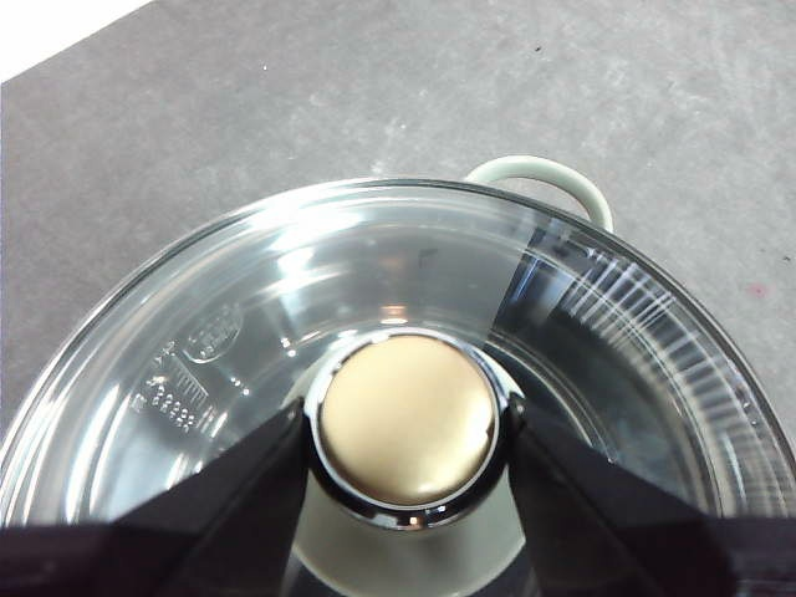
<question>How far away does the round knob at (407, 411) sit from the point where this was shot? Tell me briefly.</question>
<answer>The round knob at (407, 411) appears at a camera distance of 112 mm.</answer>
<question>How wide should I open the fingers to get around the round knob at (407, 411)? Tell me briefly.</question>
<answer>The true width of the round knob at (407, 411) is 34 mm.</answer>
